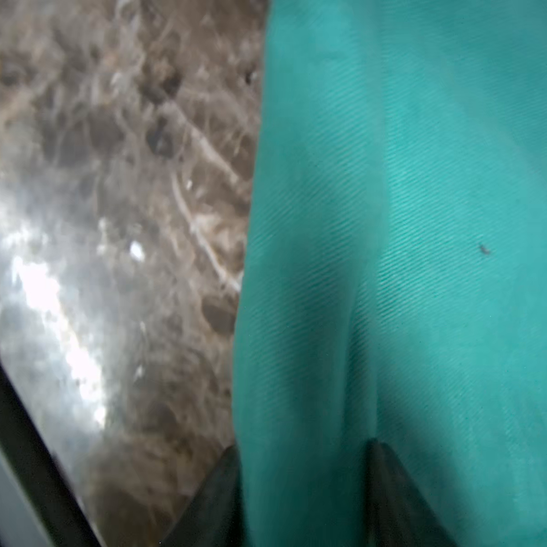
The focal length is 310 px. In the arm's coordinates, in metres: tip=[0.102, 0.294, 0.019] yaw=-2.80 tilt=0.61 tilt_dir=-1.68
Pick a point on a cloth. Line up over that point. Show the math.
Cloth: at (486, 237)
Going straight down, the gripper lands at: (305, 453)
Error right in the picture ~ 0.066 m
Error up in the picture ~ 0.066 m
Picture right, in the arm's axes = (cos(yaw), sin(yaw)) = (cos(-2.80), sin(-2.80)) = (-0.942, -0.335)
Picture up, in the arm's axes = (-sin(yaw), cos(yaw)) = (0.335, -0.942)
Move = error right * picture right + error up * picture up = 0.066 * (-0.942, -0.335) + 0.066 * (0.335, -0.942) = (-0.040, -0.084) m
Target = tip + move = (0.102, 0.294) + (-0.040, -0.084) = (0.062, 0.210) m
Length of the move = sqrt((-0.040)**2 + (-0.084)**2) = 0.093 m
Lined up before moving (within 0.02 m)? 0.093 >= 0.02, so no
